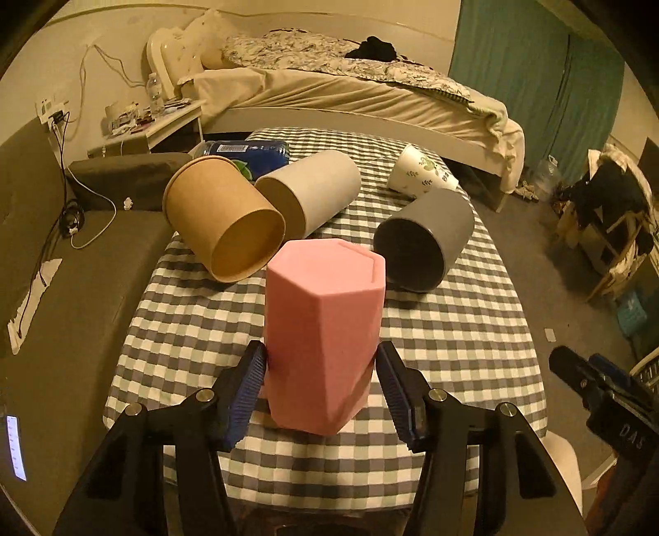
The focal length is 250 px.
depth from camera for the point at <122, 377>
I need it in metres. Estimated at 0.145 metres.
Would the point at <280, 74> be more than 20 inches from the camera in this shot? Yes
